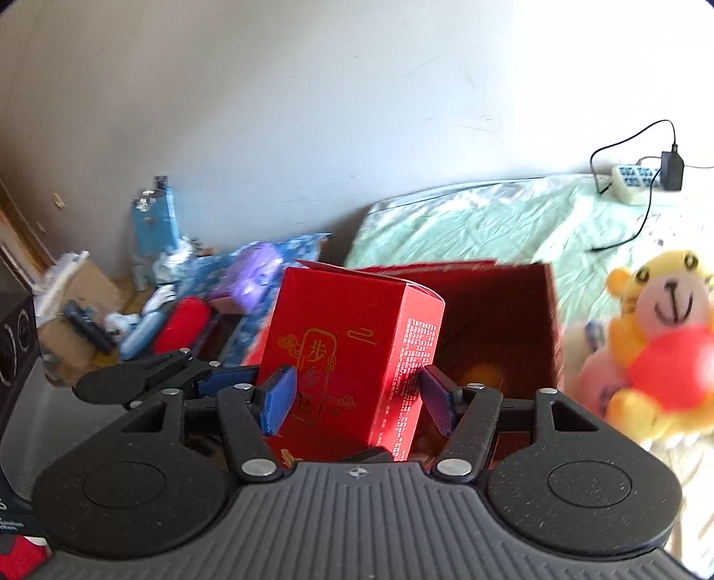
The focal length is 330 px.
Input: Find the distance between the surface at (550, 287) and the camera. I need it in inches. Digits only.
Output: 10.0
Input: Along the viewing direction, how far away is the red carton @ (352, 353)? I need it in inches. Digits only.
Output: 5.1
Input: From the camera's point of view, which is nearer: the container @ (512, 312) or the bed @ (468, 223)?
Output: container
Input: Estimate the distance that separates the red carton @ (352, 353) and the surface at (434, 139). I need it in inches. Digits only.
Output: 23.0
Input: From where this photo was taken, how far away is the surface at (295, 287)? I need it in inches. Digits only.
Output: 6.0
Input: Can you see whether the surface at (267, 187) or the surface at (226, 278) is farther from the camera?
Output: surface at (267, 187)
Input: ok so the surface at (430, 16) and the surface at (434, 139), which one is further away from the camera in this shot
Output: surface at (434, 139)
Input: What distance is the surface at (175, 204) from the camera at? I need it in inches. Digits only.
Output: 35.3
